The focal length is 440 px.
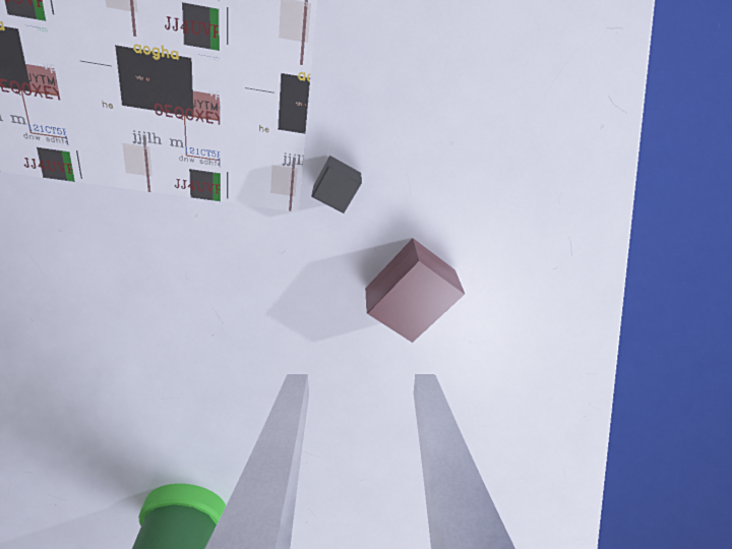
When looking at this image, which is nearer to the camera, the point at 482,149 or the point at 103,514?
the point at 482,149

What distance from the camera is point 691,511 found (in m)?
2.179

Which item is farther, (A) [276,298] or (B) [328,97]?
(A) [276,298]

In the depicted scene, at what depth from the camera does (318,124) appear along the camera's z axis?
0.940 feet

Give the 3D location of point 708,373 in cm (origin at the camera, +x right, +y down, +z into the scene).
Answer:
(132.6, 38.4, 169.8)

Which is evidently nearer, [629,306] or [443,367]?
[443,367]

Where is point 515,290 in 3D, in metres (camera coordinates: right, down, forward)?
(0.122, 0.013, 0.357)

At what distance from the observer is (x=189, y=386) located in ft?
1.313

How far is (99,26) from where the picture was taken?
0.255m

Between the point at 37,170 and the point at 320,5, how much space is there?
21.8 cm

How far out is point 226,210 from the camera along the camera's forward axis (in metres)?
0.315

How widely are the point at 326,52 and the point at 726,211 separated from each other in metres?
1.571

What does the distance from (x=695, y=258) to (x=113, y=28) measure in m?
1.702

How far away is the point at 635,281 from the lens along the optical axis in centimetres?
146.9

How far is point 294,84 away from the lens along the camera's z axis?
0.274m

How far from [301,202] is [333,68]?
0.091 meters

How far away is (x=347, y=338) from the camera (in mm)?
377
